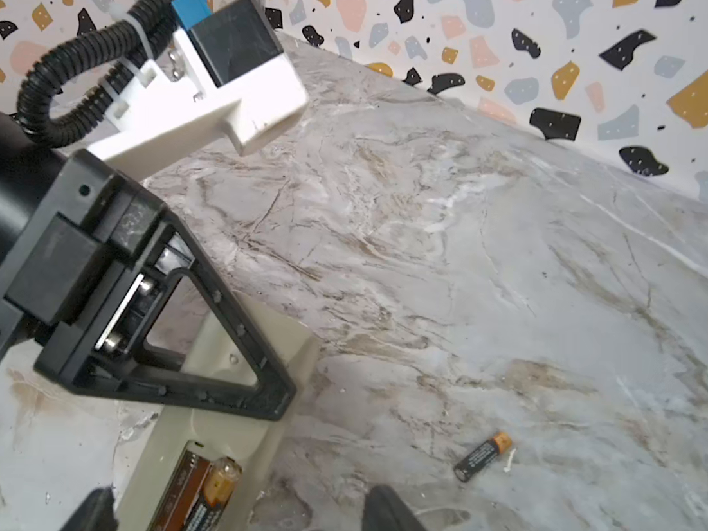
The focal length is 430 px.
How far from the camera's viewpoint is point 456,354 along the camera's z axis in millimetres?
363

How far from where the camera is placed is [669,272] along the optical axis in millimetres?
476

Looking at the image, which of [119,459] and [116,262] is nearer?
[116,262]

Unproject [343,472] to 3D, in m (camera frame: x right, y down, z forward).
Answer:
(-0.009, 0.122, 0.283)

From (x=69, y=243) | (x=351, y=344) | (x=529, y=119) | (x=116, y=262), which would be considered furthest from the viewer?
(x=529, y=119)

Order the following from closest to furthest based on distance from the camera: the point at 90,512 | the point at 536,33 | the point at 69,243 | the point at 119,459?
the point at 90,512 → the point at 69,243 → the point at 119,459 → the point at 536,33

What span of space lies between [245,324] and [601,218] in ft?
1.510

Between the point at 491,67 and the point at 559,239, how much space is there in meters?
0.279

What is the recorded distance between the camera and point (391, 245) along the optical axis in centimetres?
43.4

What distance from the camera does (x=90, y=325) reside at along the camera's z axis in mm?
125

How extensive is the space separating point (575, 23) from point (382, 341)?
44.7 centimetres

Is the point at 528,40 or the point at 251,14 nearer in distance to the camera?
the point at 251,14

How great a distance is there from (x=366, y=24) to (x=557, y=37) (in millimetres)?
262

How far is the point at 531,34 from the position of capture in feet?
1.986

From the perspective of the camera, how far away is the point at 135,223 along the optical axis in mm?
124

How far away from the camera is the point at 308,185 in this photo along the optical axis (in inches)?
18.66

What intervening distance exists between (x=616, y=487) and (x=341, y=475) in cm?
17.0

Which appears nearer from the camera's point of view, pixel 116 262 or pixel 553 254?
pixel 116 262

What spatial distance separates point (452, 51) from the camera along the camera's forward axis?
0.661m

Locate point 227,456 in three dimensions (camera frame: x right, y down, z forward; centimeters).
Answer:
(-4.9, 6.9, 16.0)

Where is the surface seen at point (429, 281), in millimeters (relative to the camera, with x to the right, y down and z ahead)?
(59, 13, 410)

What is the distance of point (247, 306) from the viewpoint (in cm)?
16.7

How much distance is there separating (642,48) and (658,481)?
0.432 metres
